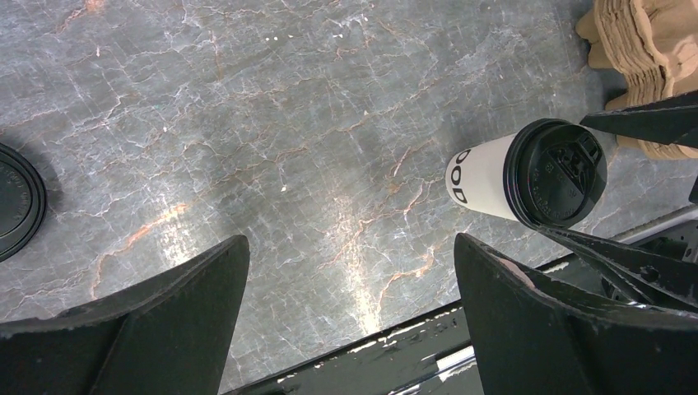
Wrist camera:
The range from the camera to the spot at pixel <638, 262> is 203mm.
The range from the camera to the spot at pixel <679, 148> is 377mm.
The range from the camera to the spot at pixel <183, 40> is 289mm.
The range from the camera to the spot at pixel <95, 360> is 60mm.
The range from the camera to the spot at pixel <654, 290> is 209mm.
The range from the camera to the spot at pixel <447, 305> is 382mm.
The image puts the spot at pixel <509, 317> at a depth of 95mm.
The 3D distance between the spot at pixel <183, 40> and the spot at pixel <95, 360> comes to 293mm.
